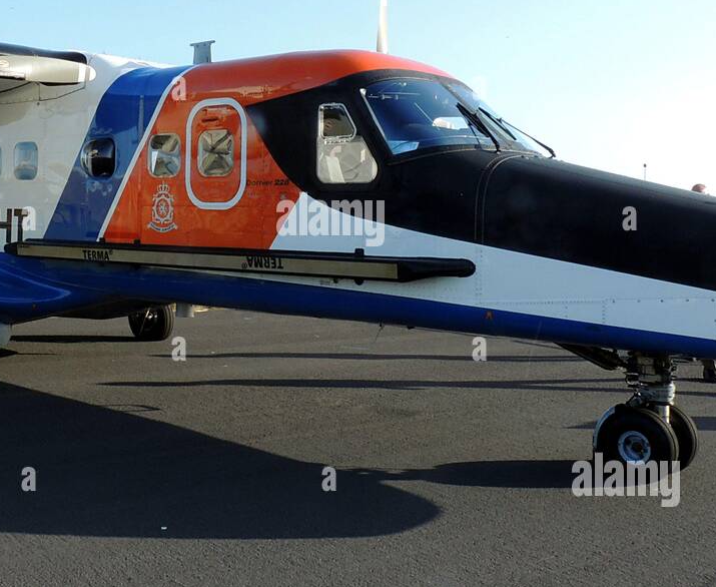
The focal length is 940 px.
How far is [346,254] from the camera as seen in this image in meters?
6.57

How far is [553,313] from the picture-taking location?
5.88 meters

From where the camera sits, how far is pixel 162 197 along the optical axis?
7.67 meters

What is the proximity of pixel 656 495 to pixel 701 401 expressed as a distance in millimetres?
3510

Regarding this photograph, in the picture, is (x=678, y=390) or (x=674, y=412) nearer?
(x=674, y=412)

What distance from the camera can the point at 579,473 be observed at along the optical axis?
6.18m

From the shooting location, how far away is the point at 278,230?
6.91m

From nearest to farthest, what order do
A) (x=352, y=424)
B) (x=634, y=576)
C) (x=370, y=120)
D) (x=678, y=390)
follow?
(x=634, y=576) → (x=370, y=120) → (x=352, y=424) → (x=678, y=390)

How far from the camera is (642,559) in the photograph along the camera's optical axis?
4641mm

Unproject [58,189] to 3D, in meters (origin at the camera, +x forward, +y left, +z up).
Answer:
(8.62, 2.79, 0.96)

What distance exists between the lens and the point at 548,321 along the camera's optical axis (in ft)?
19.4

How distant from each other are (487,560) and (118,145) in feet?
16.8

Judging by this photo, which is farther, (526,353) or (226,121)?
(526,353)

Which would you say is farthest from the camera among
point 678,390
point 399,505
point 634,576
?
point 678,390

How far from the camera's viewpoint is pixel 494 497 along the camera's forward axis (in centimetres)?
569

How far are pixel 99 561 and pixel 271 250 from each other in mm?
2956

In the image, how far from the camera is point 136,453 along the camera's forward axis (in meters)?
6.68

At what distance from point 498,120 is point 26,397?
16.8 ft

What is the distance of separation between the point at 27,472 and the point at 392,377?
4731mm

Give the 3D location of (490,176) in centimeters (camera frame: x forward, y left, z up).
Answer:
(611, -86, 76)

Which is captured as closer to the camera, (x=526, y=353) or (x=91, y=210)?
(x=91, y=210)

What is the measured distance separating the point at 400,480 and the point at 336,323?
375 inches

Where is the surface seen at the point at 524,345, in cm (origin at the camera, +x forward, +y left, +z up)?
(1280, -225, -69)
